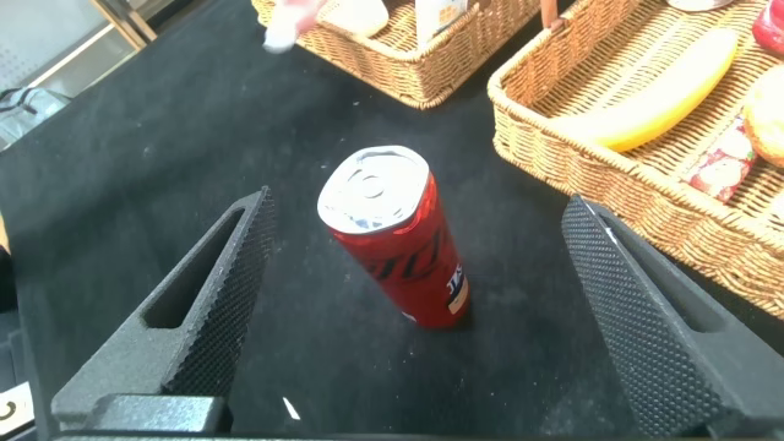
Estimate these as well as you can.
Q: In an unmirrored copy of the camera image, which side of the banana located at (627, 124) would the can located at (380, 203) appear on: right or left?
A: Left.
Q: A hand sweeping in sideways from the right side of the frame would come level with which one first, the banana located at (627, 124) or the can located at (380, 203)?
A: The banana.
